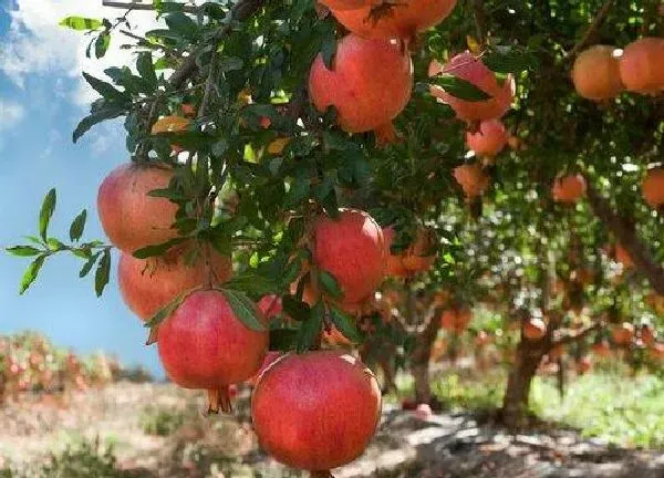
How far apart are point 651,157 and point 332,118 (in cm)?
341

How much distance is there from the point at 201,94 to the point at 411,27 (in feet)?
1.49

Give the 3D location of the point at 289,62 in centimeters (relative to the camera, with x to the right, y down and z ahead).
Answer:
(-7, -28, 142)

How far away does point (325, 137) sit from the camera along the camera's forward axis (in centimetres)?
122

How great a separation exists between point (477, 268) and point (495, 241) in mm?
1314

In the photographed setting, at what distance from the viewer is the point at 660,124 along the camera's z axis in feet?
13.5

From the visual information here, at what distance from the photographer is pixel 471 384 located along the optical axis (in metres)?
16.2

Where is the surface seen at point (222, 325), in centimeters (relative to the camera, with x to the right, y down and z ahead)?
(-13, 10, 109)

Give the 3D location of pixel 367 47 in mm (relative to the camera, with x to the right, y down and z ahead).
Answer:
(49, -262, 1240)

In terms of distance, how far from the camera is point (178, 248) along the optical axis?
1.20 metres

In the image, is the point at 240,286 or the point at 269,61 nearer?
the point at 240,286

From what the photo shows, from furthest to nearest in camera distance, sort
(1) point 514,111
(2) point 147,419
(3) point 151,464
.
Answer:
(2) point 147,419
(3) point 151,464
(1) point 514,111

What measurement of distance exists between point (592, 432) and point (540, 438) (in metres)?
1.49

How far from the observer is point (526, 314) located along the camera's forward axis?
855 cm

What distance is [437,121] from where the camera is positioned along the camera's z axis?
3115mm

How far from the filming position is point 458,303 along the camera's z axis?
28.0ft

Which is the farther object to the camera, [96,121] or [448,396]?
[448,396]

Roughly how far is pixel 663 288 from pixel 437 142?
2.70 m

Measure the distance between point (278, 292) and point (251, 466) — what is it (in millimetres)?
7802

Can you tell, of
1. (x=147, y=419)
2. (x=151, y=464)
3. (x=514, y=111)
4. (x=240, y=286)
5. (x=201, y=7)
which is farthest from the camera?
(x=147, y=419)

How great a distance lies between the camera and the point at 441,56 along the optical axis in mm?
2375

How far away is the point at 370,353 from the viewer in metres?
3.41

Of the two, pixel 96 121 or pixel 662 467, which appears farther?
pixel 662 467
